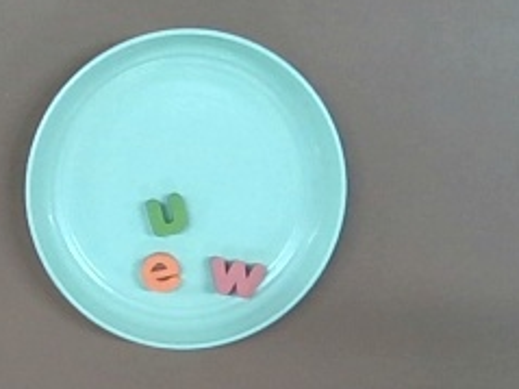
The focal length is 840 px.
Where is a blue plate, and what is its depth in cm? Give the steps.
Pixel: (200, 114)
Edge pixels: (186, 29), (186, 348)
Size in pixels = 348 − 29 = 319 px
Physical size ≈ 19.7 cm
Distance = focal length × physical size / size in pixels = 840 × 19.7 / 319 = 51.9 cm
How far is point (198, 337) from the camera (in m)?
0.544
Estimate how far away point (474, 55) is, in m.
0.522
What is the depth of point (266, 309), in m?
0.541
